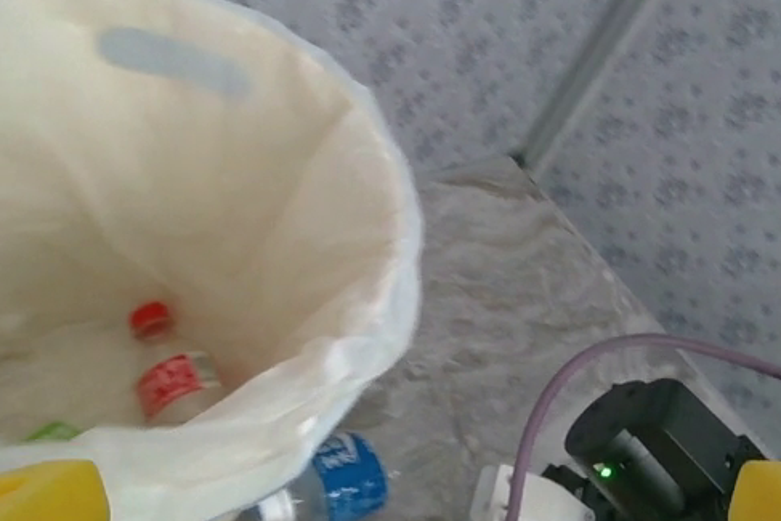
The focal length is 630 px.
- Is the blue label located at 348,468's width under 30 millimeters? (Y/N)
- N.
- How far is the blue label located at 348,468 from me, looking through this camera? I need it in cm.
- That's 45.3 centimeters.
